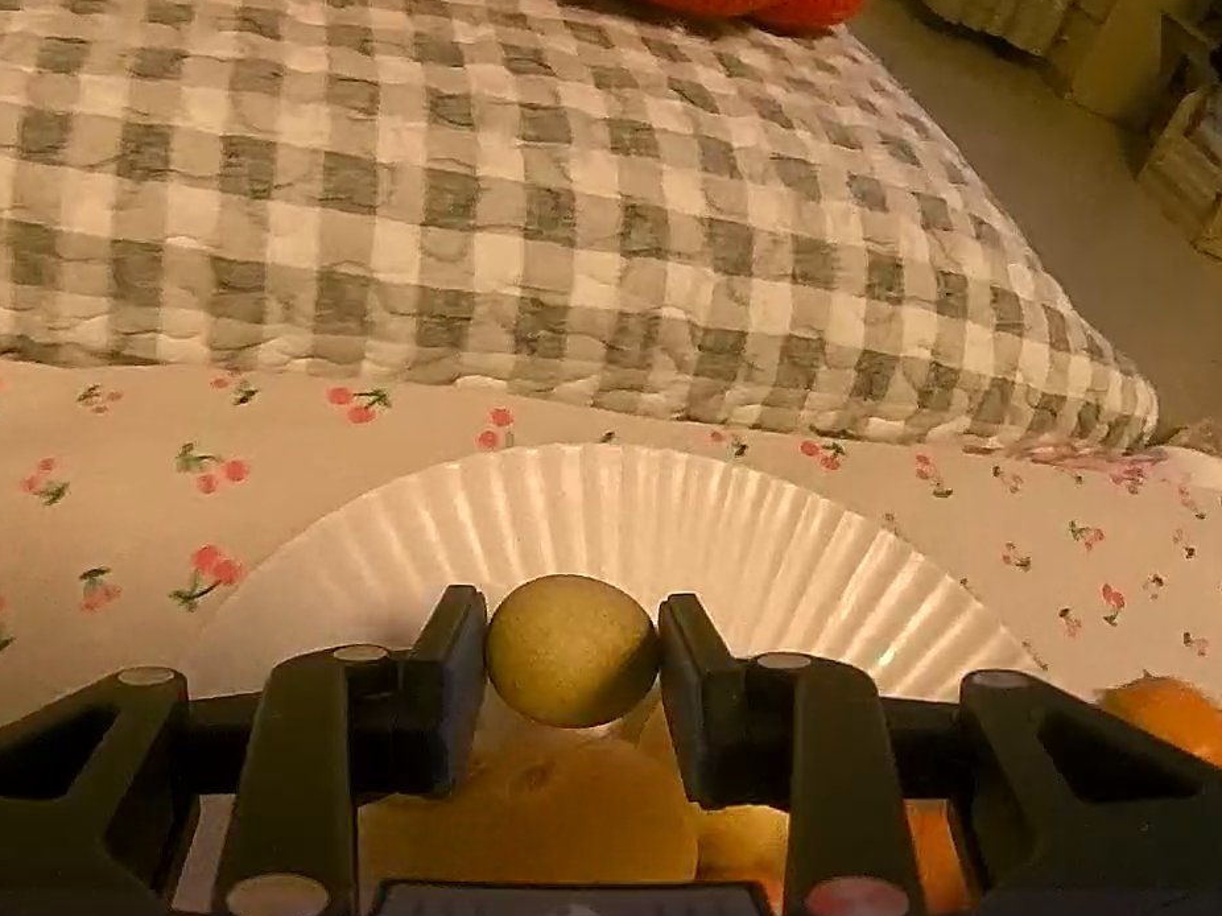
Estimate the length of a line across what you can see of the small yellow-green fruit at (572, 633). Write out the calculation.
Actual span ≈ 2.3 cm
Opposite edges: (572, 576), (572, 727)
Span in the image = 727 − 576 = 151 px
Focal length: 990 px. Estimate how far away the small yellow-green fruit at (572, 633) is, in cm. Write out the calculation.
Distance = focal length × actual span / span in the image = 990 × 2.3 / 151 = 15.1 cm
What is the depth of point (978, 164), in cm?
153.3
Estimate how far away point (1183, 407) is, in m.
1.163
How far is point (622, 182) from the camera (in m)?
0.299
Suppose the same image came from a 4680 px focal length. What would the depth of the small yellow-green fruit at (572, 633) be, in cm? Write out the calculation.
Distance = focal length × actual span / span in the image = 4680 × 2.3 / 151 = 71.3 cm
